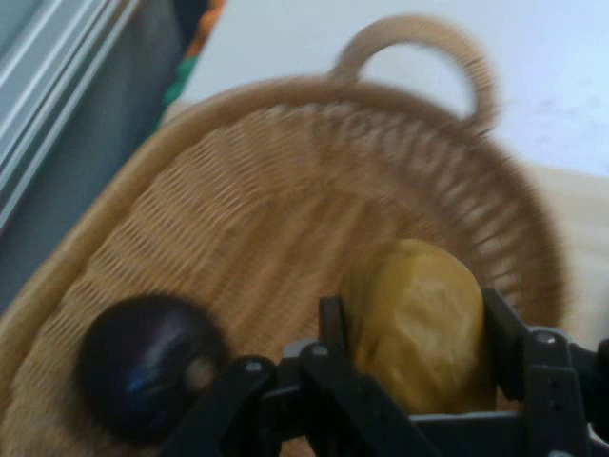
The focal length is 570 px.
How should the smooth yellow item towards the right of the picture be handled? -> It should be handled gently, with only enough pressure to keep it from slipping.
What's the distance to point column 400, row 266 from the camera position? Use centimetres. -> 17
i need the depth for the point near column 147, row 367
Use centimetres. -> 27
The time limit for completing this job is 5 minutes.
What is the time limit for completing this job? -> The time limit for completing this job is 5 minutes.
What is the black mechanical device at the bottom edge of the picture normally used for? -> Gripping and picking up objects
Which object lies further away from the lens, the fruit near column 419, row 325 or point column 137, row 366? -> point column 137, row 366
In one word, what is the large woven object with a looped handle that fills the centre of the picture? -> Basket
